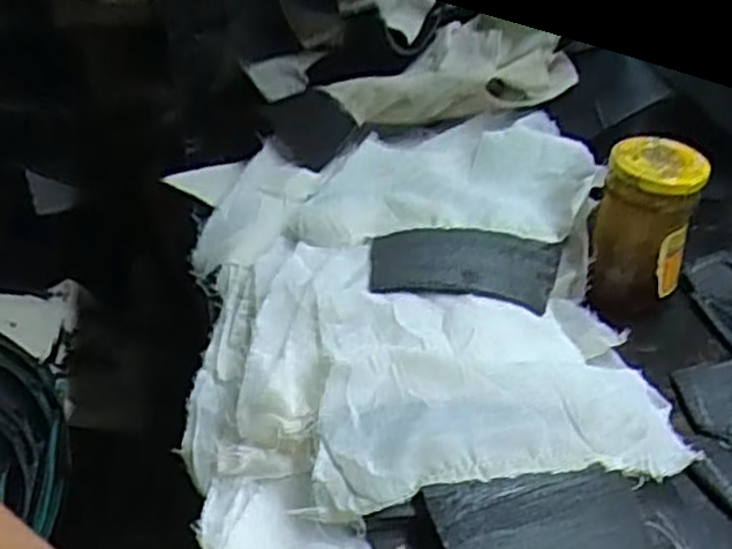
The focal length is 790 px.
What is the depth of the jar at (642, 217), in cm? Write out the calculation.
Opposite edges: (667, 138), (613, 322)
Physical size: about 12.2 cm
Size in the image = sqrt((667 - 613)^2 + (322 - 138)^2) = 192 px
Distance = focal length * physical size / size in the image = 790 * 12.2 / 192 = 50.2 cm
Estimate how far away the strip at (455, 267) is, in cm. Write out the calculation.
Opposite edges: (369, 255), (556, 279)
Physical size: about 11.3 cm
Size in the image = sqrt((556 - 369)^2 + (279 - 255)^2) = 189 px
Distance = focal length * physical size / size in the image = 790 * 11.3 / 189 = 47.2 cm
